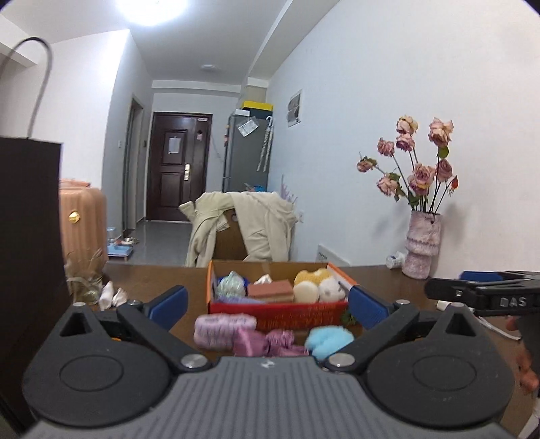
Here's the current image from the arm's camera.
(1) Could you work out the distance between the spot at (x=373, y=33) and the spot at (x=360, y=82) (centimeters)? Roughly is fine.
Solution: Best guess: 34 cm.
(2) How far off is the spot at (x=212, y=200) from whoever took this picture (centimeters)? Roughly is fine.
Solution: Its depth is about 124 cm.
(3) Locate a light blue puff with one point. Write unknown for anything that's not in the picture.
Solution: (x=329, y=339)
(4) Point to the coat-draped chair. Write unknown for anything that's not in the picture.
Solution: (x=243, y=230)
